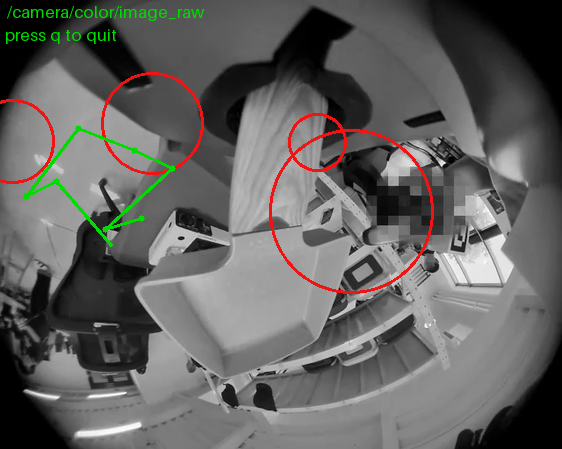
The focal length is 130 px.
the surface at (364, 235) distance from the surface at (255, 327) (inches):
8.2
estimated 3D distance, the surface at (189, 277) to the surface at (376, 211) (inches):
10.3
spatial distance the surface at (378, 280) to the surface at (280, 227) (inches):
36.0
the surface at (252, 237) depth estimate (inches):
3.3
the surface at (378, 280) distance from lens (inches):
26.6
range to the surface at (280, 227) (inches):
3.4
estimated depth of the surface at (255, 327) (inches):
6.1
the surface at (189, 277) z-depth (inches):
2.9
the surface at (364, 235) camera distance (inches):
7.3
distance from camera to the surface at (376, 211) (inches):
7.8
